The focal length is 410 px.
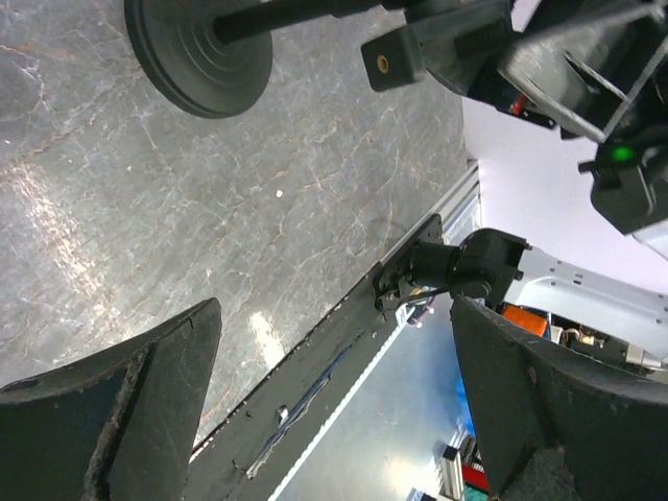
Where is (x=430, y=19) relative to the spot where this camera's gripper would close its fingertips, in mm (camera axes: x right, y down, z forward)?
(42, -122, 32)

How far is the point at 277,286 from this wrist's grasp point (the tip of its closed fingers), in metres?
0.239

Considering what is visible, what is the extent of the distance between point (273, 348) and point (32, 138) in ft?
0.825

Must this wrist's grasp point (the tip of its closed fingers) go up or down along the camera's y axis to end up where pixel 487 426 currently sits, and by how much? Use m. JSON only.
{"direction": "down", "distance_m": 0.029}

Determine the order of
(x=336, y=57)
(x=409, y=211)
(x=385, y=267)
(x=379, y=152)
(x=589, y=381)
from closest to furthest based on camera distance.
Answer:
1. (x=589, y=381)
2. (x=336, y=57)
3. (x=379, y=152)
4. (x=385, y=267)
5. (x=409, y=211)

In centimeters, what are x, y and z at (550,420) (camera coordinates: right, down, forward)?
(4.1, 3.3, 7.8)

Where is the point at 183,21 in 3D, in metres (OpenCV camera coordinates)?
(-0.100, -0.147, 0.258)

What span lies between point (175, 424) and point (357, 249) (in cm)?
38.6

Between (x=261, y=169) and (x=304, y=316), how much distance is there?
6.15 inches

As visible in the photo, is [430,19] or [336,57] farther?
[336,57]

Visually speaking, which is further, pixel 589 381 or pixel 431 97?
pixel 431 97

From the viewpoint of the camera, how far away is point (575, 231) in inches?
29.82

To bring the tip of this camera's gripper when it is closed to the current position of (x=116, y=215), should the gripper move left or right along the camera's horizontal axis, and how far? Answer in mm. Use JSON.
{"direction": "left", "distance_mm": 139}

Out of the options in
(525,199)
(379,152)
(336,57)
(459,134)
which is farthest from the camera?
(525,199)

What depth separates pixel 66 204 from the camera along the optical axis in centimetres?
23.2

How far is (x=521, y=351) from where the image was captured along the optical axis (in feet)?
0.303

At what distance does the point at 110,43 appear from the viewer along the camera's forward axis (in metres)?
0.240

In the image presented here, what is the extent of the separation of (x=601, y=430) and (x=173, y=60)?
28.6 centimetres

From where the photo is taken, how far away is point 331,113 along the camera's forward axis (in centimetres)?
41.4

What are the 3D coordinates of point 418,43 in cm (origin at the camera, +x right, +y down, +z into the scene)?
(3.5, -9.3, 18.0)

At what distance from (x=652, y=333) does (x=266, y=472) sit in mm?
429

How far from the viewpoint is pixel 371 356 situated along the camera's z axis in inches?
21.07

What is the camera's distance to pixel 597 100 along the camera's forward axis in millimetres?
208

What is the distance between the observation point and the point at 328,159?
1.378ft

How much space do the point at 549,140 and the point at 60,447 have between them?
779mm

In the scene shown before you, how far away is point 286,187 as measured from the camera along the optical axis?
0.376m
